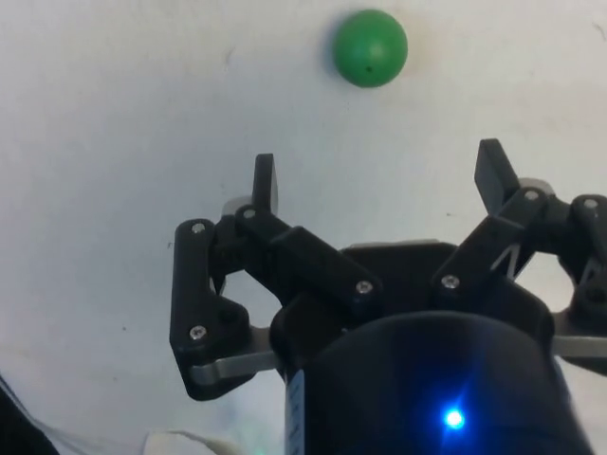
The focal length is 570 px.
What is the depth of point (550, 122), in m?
0.396
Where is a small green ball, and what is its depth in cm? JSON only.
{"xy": [370, 47], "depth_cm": 32.6}
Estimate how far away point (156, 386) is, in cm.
62.3
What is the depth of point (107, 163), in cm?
42.9
